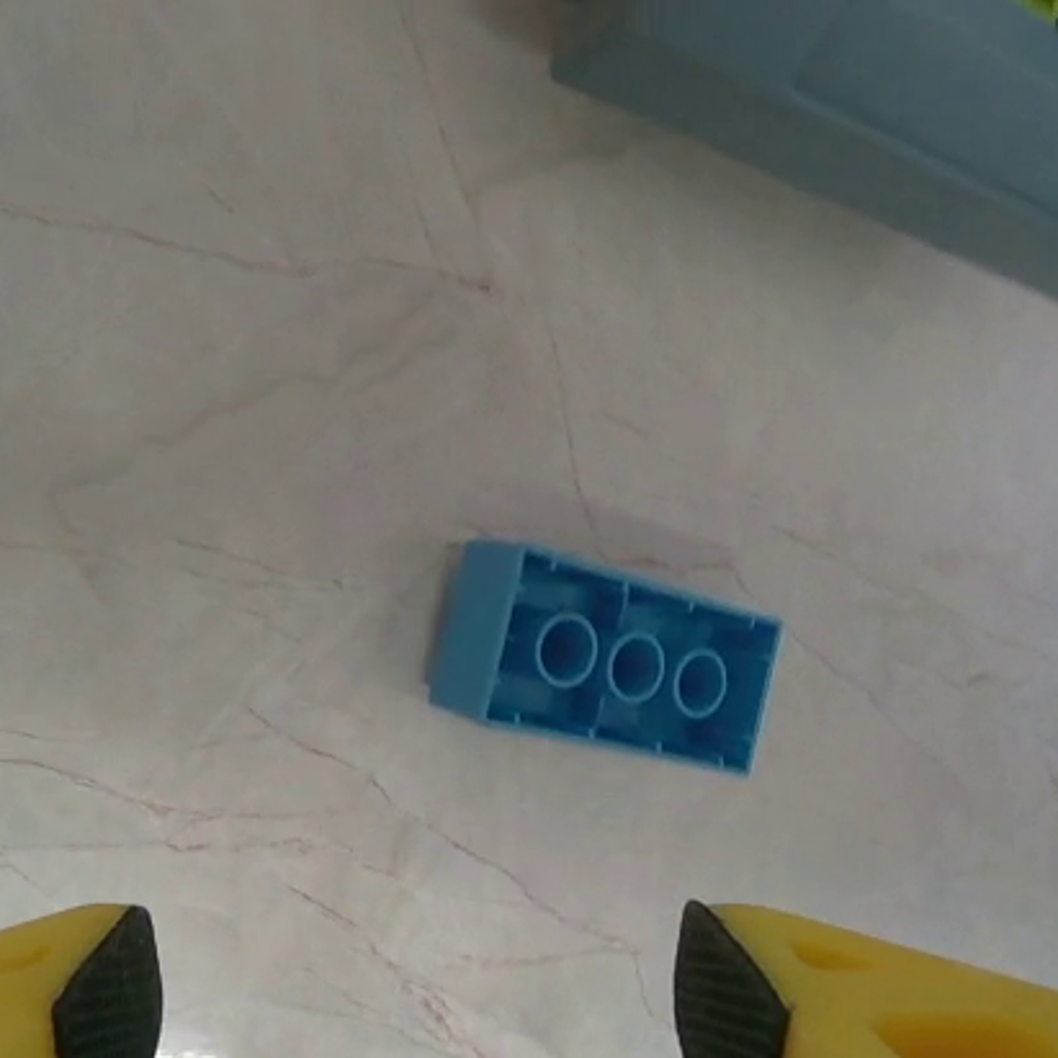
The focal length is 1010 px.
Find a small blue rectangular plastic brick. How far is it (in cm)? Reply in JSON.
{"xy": [575, 649], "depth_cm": 18.1}
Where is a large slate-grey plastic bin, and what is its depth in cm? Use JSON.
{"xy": [897, 86], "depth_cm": 16.4}
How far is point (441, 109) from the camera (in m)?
0.18
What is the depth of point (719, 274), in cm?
21.6
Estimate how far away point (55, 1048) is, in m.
0.07
